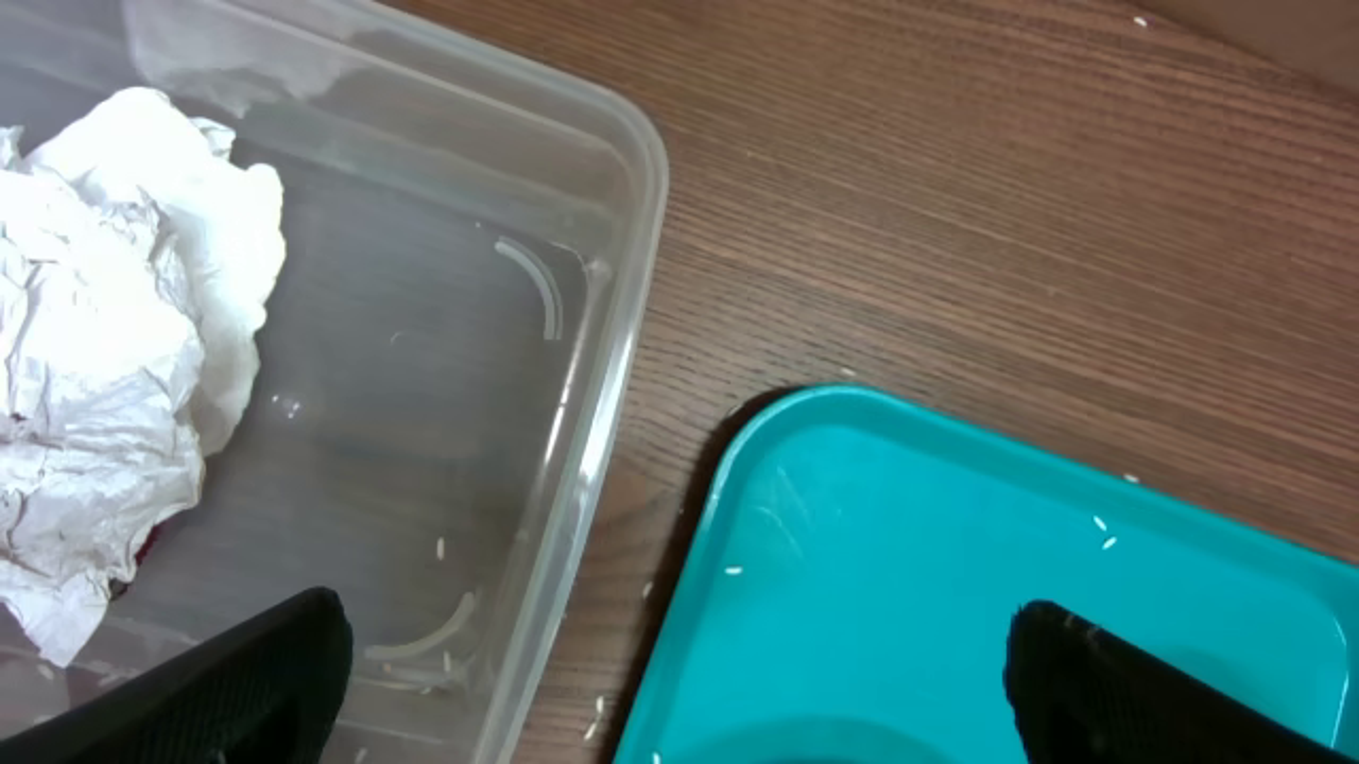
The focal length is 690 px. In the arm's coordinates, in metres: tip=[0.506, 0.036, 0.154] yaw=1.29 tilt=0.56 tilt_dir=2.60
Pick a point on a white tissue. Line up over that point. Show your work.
White tissue: at (139, 223)
Going straight down, the gripper lands at: (609, 513)
Error right in the picture: about -0.131 m
Error up in the picture: about 0.083 m
Picture right, in the arm's axes = (cos(yaw), sin(yaw)) = (cos(1.29), sin(1.29)) = (0.277, 0.961)
Picture up, in the arm's axes = (-sin(yaw), cos(yaw)) = (-0.961, 0.277)
Move = error right * picture right + error up * picture up = -0.131 * (0.277, 0.961) + 0.083 * (-0.961, 0.277) = (-0.116, -0.103) m
Goal = tip + move = (0.506, 0.036) + (-0.116, -0.103) = (0.390, -0.067) m
Distance to move = sqrt((-0.116)^2 + (-0.103)^2) = 0.155 m
Already lined up (within 0.02 m)? 0.155 >= 0.02, so no
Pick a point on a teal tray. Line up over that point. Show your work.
Teal tray: at (895, 523)
Going straight down, the gripper lands at: (609, 513)
Error right in the picture: about 0.107 m
Error up in the picture: about -0.004 m
Picture right, in the arm's axes = (cos(yaw), sin(yaw)) = (cos(1.29), sin(1.29)) = (0.277, 0.961)
Picture up, in the arm's axes = (-sin(yaw), cos(yaw)) = (-0.961, 0.277)
Move = error right * picture right + error up * picture up = 0.107 * (0.277, 0.961) + (-0.004) * (-0.961, 0.277) = (0.033, 0.102) m
Goal = tip + move = (0.506, 0.036) + (0.033, 0.102) = (0.539, 0.138) m
Distance to move = sqrt(0.033^2 + 0.102^2) = 0.107 m
Already lined up (within 0.02 m)? 0.107 >= 0.02, so no
